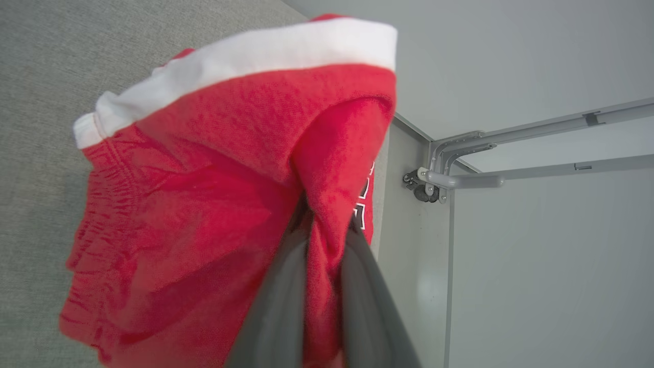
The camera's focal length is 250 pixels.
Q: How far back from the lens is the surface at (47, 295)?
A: Approx. 13.3 cm
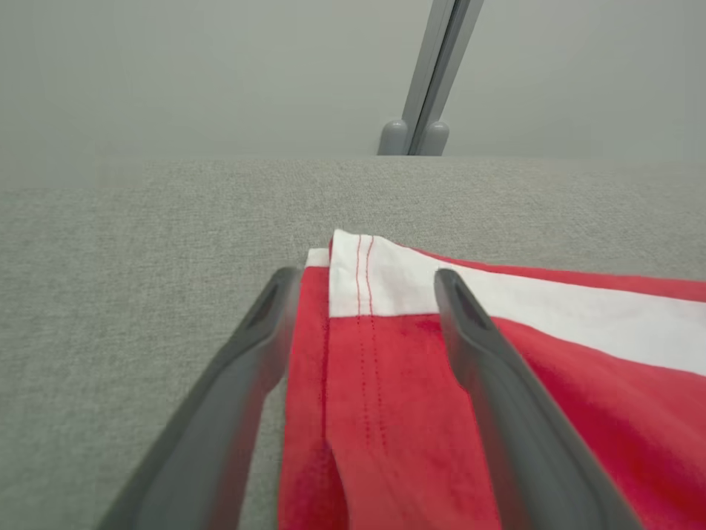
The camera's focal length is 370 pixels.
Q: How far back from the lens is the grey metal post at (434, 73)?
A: Approx. 50.5 cm
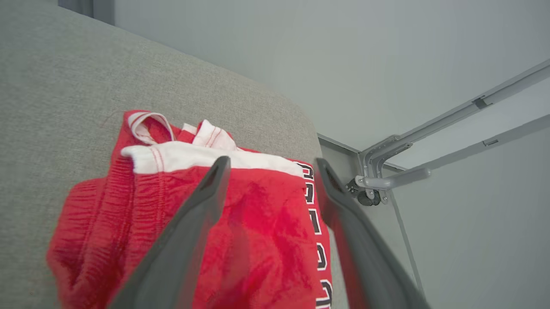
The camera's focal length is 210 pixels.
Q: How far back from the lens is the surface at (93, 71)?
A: Approx. 18.6 cm
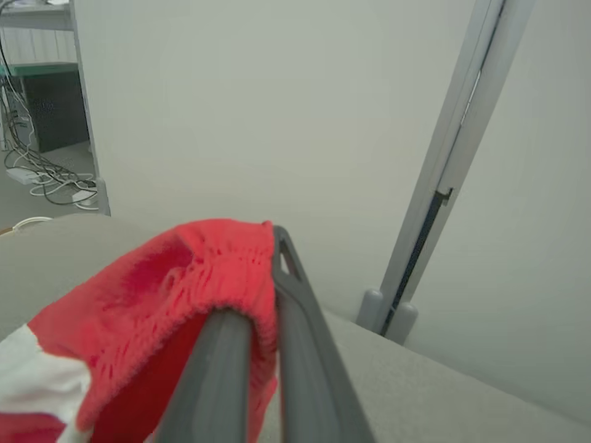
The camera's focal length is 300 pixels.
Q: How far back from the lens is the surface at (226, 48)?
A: Approx. 62.4 cm
